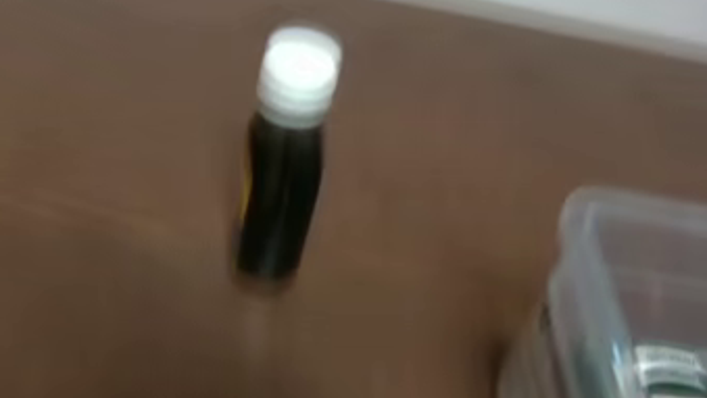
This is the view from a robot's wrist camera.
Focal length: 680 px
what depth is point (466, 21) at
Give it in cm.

59.4

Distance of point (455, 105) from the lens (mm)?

484

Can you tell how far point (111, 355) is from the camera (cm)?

27.0

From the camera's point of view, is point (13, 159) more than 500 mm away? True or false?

false

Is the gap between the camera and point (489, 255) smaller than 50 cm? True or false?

true

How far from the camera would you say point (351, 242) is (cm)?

35.5

